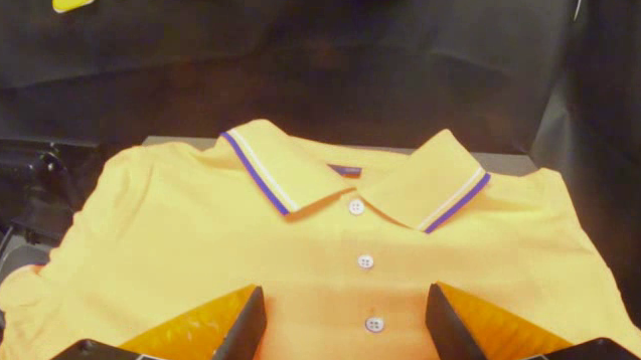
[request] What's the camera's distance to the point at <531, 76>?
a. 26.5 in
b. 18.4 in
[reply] b
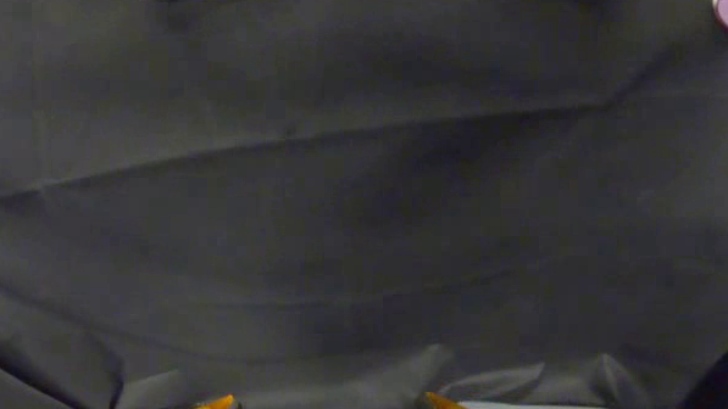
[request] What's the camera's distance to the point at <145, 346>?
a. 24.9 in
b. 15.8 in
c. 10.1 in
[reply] a
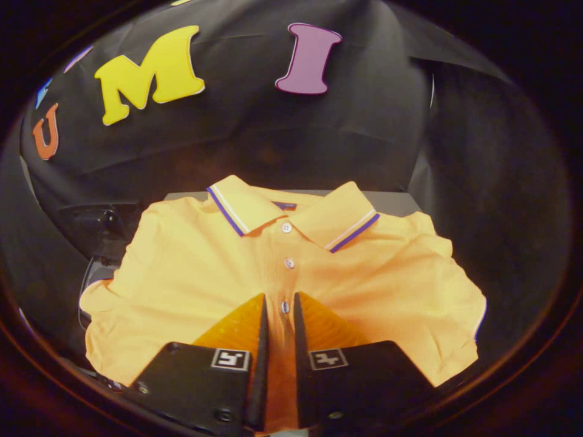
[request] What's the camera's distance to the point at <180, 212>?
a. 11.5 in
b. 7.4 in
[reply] b
